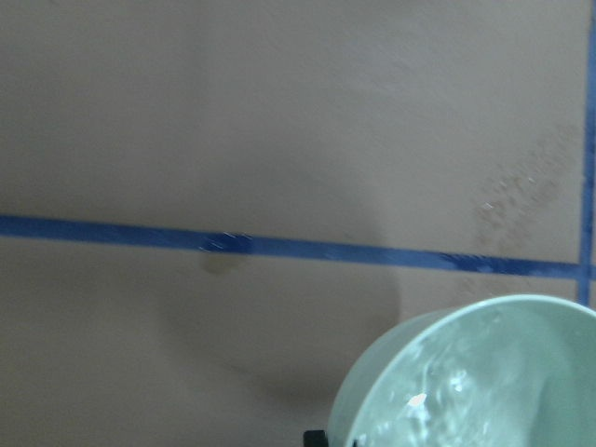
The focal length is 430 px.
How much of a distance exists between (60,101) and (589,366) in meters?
0.259

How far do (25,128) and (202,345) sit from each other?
12.6cm

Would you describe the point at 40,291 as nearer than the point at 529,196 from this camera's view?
Yes

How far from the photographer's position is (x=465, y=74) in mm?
248

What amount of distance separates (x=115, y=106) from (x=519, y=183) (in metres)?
0.224

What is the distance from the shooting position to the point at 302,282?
0.220 m

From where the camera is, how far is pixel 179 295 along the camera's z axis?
0.674 feet

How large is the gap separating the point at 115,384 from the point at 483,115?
0.240m

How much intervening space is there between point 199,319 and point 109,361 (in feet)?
0.143

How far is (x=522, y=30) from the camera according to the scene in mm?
259

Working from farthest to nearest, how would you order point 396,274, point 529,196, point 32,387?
point 529,196 → point 396,274 → point 32,387

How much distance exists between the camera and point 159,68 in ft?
0.678

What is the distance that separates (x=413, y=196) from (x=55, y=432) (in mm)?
207

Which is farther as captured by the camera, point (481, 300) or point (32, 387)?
point (481, 300)

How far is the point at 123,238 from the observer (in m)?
0.200

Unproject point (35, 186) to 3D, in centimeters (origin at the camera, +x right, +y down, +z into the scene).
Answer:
(-11.7, -1.7, 19.2)

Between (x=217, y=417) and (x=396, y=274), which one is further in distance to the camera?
(x=396, y=274)

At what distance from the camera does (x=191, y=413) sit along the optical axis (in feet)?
0.672

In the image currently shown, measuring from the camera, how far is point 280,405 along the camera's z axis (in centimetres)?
21.5

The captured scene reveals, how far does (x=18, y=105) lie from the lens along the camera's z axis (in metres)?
0.191

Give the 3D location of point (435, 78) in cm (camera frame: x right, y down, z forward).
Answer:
(7.7, -8.3, 24.3)

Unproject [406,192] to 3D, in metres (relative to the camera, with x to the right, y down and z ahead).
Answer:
(0.059, -0.018, 0.236)

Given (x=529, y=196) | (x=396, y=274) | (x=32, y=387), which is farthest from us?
(x=529, y=196)
